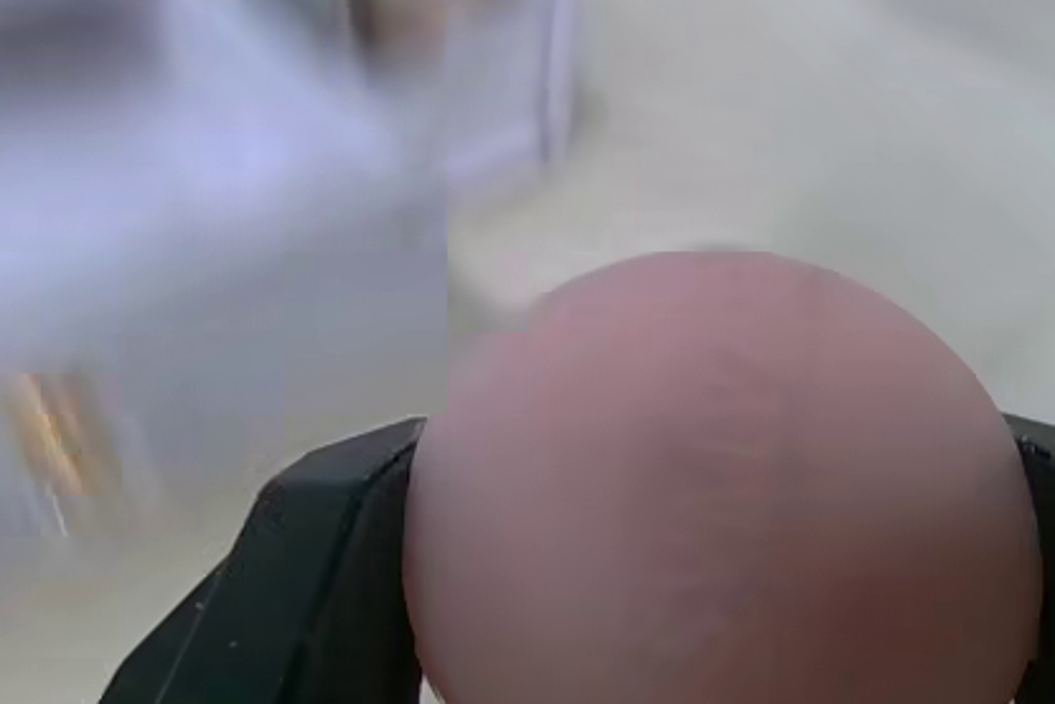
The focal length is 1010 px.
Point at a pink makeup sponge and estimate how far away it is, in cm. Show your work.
Pixel: (725, 540)
Endpoints: (445, 409), (1006, 703)
Size in the image = √((1006 - 445)² + (703 - 409)²) = 633 px
Physical size ≈ 5.3 cm
Depth = focal length × physical size / size in the image = 1010 × 5.3 / 633 = 8.5 cm
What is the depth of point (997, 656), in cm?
8.0
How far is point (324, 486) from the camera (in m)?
0.079
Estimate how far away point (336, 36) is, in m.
0.294
